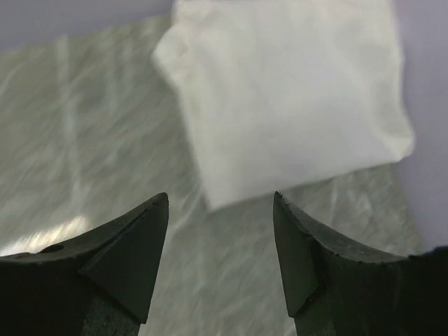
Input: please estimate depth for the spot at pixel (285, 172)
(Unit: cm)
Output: 33.1 centimetres.
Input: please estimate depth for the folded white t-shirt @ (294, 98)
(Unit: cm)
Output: 34.5 centimetres.
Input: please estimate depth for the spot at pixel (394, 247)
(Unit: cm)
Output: 36.4 centimetres.
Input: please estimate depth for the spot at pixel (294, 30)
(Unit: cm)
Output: 35.3 centimetres.
